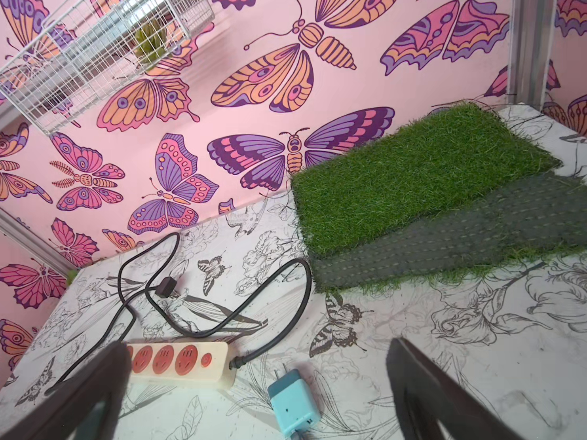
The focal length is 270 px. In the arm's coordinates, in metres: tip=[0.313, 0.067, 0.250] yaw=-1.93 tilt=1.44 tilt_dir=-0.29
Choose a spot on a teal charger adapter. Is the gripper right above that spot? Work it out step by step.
Teal charger adapter: at (292, 403)
Spot straight below the gripper: below the picture
Offset right in the picture ≈ -0.075 m
Offset up in the picture ≈ 0.069 m
Picture right, in the arm's axes = (cos(yaw), sin(yaw)) = (cos(-1.93), sin(-1.93)) = (-0.352, -0.936)
Picture up, in the arm's axes = (-sin(yaw), cos(yaw)) = (0.936, -0.352)
Move = offset right × picture right + offset up × picture up = -0.075 × (-0.352, -0.936) + 0.069 × (0.936, -0.352) = (0.091, 0.046) m
Goal = tip + move = (0.313, 0.067) + (0.091, 0.046) = (0.404, 0.113) m
Length of the move = √(0.091² + 0.046²) = 0.102 m
Lined up (within 0.02 m)? 0.102 ≥ 0.02, so no
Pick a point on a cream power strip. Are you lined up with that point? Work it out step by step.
Cream power strip: at (179, 364)
Spot straight below the gripper: below the picture
Offset right in the picture ≈ -0.234 m
Offset up in the picture ≈ 0.136 m
Picture right, in the arm's axes = (cos(yaw), sin(yaw)) = (cos(-1.93), sin(-1.93)) = (-0.352, -0.936)
Picture up, in the arm's axes = (-sin(yaw), cos(yaw)) = (0.936, -0.352)
Move = offset right × picture right + offset up × picture up = -0.234 × (-0.352, -0.936) + 0.136 × (0.936, -0.352) = (0.210, 0.171) m
Goal = tip + move = (0.313, 0.067) + (0.210, 0.171) = (0.523, 0.238) m
Length of the move = √(0.210² + 0.171²) = 0.271 m
Lined up (within 0.02 m)? 0.271 ≥ 0.02, so no
